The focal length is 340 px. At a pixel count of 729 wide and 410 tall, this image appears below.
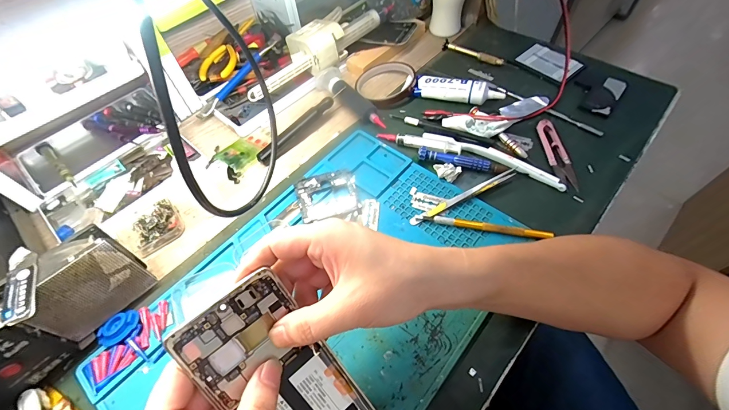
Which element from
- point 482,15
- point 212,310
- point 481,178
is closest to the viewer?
point 212,310

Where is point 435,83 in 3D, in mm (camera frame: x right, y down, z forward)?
(97, -166, 463)

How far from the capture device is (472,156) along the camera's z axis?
0.405 meters

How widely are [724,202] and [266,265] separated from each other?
1098mm

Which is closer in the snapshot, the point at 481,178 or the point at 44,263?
the point at 44,263

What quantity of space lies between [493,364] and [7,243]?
493mm

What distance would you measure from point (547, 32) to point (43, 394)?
717mm

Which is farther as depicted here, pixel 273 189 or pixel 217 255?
pixel 273 189

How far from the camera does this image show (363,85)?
49.8cm

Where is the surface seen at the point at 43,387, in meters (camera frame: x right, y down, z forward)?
(-0.277, 0.157, 0.293)

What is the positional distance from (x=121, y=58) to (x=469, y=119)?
0.420 metres

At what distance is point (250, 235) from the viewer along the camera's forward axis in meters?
0.364

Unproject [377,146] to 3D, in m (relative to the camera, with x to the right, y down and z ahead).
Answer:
(0.017, -0.073, 0.423)

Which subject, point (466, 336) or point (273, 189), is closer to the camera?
point (466, 336)

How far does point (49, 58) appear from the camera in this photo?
1.205 feet

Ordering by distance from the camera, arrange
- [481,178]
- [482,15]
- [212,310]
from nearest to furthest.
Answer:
[212,310]
[481,178]
[482,15]

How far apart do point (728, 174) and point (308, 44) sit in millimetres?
1084

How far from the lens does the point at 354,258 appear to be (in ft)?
0.687

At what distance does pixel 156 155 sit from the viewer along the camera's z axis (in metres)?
0.440

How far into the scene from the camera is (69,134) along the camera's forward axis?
0.485m

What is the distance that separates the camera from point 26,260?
267mm

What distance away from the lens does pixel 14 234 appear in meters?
0.372

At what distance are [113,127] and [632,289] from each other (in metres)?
0.604
